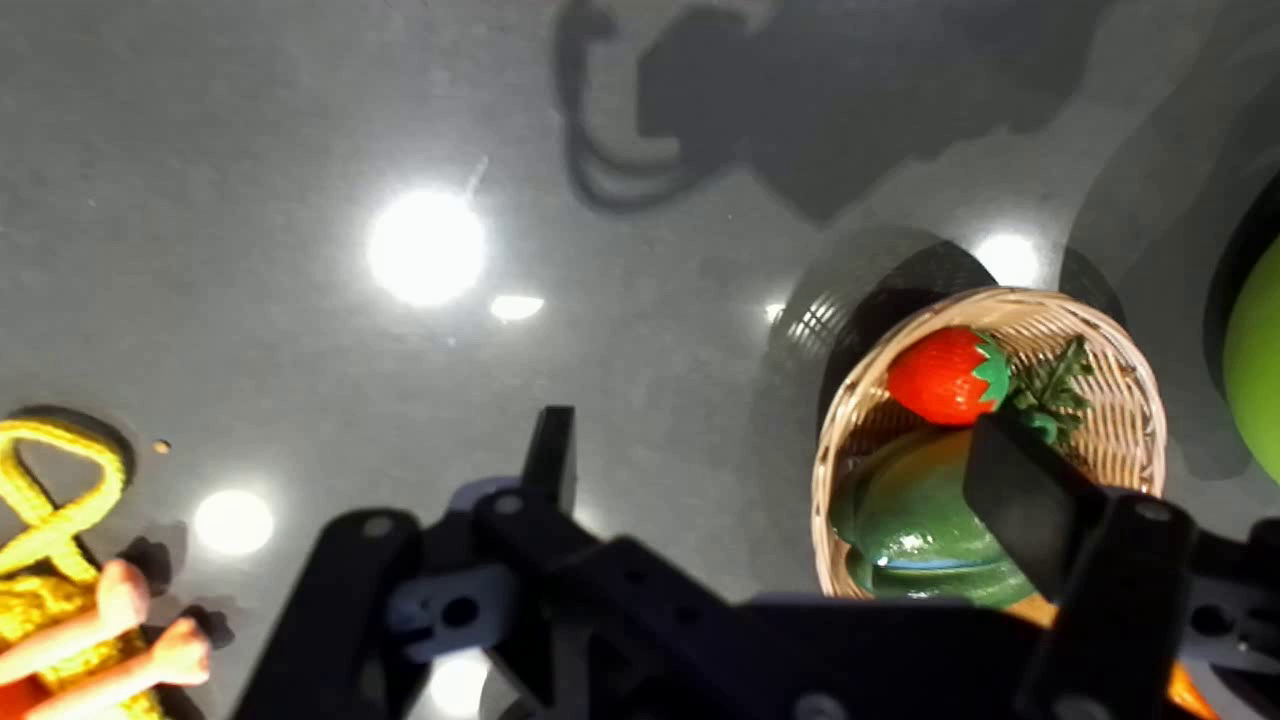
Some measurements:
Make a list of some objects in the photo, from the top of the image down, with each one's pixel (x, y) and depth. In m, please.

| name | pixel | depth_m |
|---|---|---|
| red strawberry | [951, 376] | 0.316 |
| wicker basket | [1121, 441] | 0.334 |
| yellow bag | [29, 603] | 0.345 |

